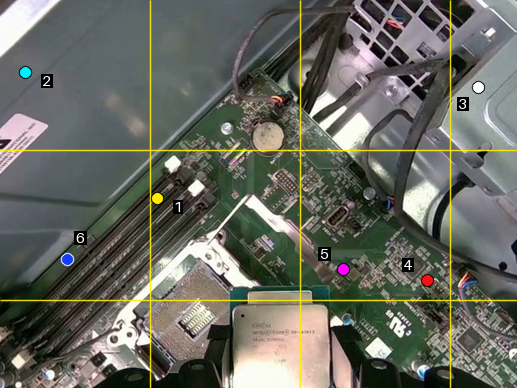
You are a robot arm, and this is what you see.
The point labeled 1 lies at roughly 22cm from the camera.
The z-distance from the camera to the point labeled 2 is 10cm.
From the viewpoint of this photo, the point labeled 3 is 14cm away.
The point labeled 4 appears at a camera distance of 22cm.
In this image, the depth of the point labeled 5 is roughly 22cm.
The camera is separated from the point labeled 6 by 22cm.
